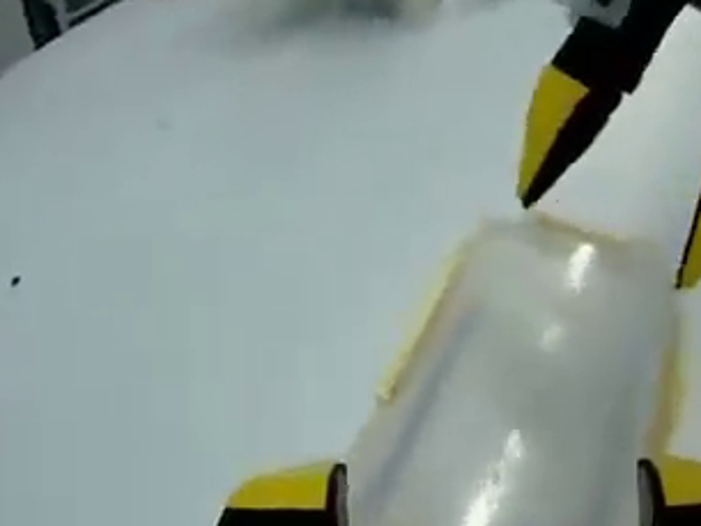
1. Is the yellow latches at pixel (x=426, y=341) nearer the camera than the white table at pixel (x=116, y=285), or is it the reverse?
the yellow latches
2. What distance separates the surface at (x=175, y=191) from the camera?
0.391 metres
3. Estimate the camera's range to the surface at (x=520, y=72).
0.467 metres
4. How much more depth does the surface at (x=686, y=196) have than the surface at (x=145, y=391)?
0.048 metres
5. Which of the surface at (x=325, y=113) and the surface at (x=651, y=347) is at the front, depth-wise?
the surface at (x=651, y=347)
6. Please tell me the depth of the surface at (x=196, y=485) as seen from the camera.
0.235 metres
